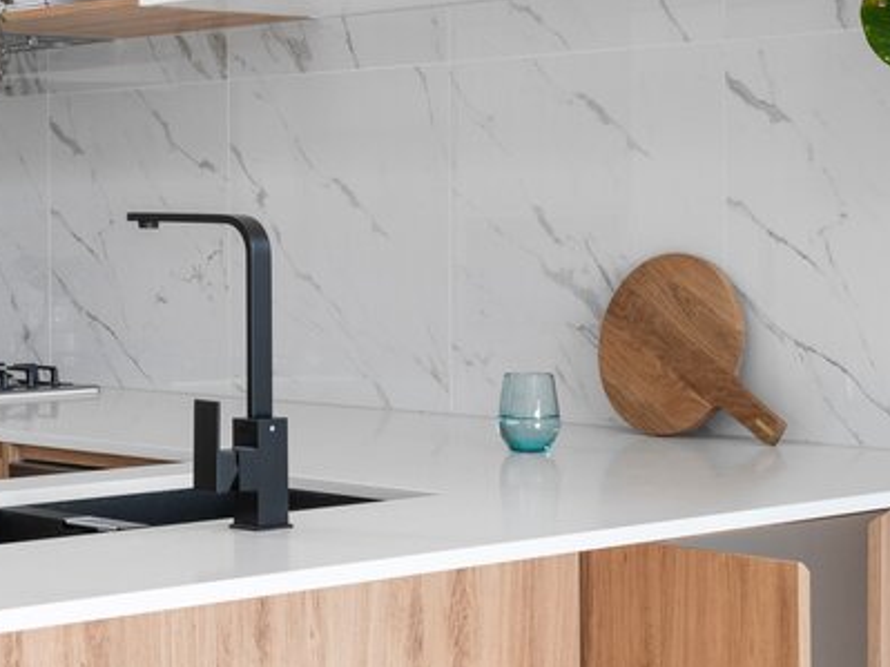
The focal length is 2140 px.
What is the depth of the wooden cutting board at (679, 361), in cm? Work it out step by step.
Edge pixels: (678, 252), (678, 437)
True span: about 28.6 cm
Apparent span = 437 - 252 = 185 px
Depth = focal length * true span / apparent span = 2140 * 28.6 / 185 = 330.8 cm
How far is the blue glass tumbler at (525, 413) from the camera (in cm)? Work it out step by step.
Edge pixels: (529, 371), (529, 455)
True span: about 12.1 cm
Apparent span = 455 - 371 = 84 px
Depth = focal length * true span / apparent span = 2140 * 12.1 / 84 = 308.3 cm
